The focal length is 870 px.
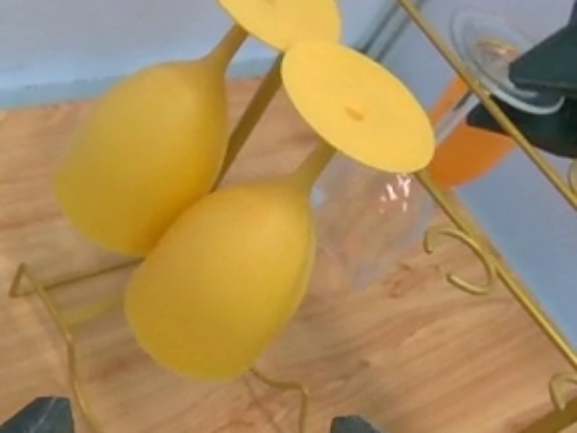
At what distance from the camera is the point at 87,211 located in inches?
18.27

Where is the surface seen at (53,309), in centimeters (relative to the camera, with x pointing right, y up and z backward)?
(-17.9, -7.0, -63.7)

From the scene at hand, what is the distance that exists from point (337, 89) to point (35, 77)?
485mm

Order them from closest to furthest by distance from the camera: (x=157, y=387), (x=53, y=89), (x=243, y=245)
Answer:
1. (x=243, y=245)
2. (x=157, y=387)
3. (x=53, y=89)

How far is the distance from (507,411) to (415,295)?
0.138 metres

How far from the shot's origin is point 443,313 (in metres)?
0.853

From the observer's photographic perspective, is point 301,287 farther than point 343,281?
No

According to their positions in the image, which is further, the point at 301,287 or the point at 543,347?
the point at 543,347

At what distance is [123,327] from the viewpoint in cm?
66.1

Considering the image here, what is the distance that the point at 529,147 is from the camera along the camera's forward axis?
48.8cm

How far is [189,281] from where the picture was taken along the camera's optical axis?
1.364ft

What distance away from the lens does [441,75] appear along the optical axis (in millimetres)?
1057

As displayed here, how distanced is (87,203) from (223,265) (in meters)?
0.100

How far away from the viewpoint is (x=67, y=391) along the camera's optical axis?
0.602m

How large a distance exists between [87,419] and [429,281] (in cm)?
40.2

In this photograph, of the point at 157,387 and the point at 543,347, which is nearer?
the point at 157,387

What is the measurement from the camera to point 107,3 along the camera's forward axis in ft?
2.542

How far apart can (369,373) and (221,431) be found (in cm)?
16.7

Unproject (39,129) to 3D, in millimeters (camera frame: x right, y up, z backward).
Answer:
(-219, 76, -751)

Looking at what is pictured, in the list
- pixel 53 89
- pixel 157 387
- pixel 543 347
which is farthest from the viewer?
pixel 543 347

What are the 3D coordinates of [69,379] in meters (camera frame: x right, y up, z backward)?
(-0.160, -0.119, -0.610)

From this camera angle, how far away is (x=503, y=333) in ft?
2.870

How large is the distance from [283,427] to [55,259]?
22.4 centimetres
